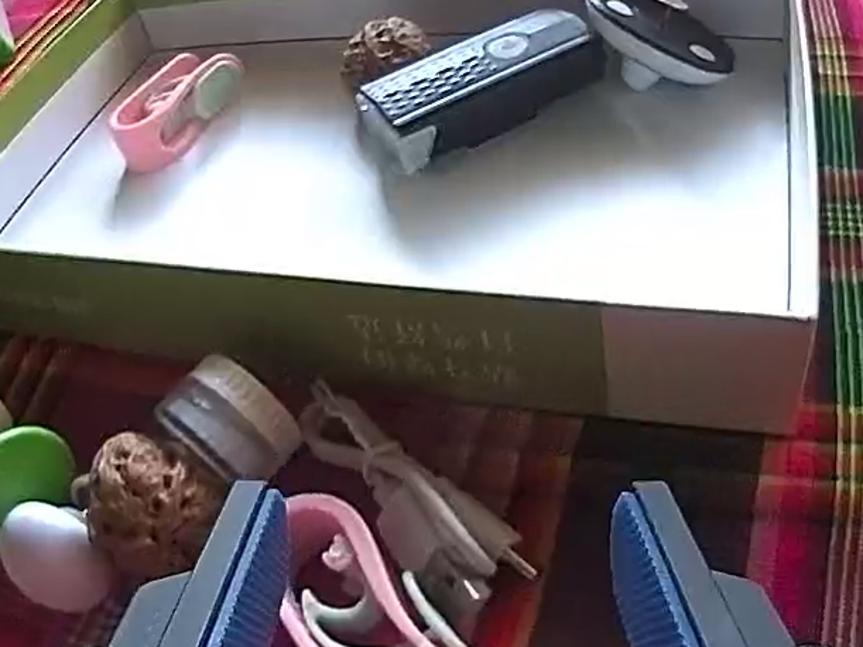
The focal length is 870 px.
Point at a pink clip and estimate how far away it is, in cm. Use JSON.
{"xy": [163, 109], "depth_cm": 25.8}
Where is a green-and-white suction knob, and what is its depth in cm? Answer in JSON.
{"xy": [20, 486], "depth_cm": 16.5}
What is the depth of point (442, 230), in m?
0.220
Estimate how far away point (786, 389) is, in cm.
15.0
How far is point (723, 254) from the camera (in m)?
0.195
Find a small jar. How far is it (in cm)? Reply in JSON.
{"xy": [226, 407], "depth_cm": 16.4}
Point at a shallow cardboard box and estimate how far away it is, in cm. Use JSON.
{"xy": [704, 351], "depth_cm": 14.8}
